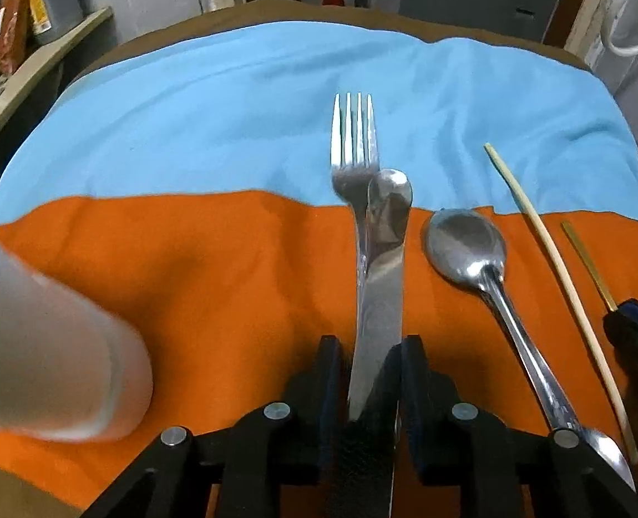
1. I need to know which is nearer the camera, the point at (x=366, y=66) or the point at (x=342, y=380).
point at (x=342, y=380)
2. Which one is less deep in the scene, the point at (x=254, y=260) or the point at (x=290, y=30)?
point at (x=254, y=260)
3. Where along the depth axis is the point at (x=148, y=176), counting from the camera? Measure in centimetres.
15.9
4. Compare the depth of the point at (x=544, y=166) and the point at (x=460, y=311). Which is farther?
point at (x=544, y=166)
